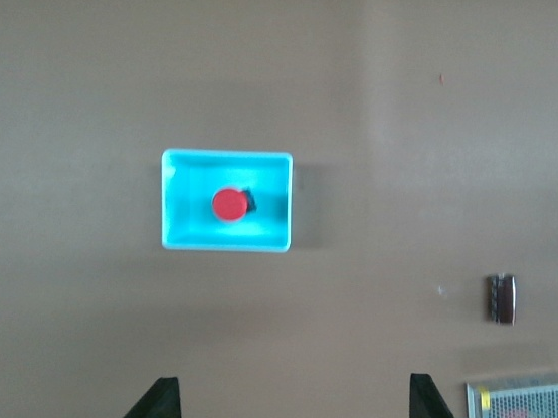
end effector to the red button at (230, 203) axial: 267 mm
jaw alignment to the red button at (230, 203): left: 89 mm, up: 76 mm
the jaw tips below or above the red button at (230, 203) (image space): below
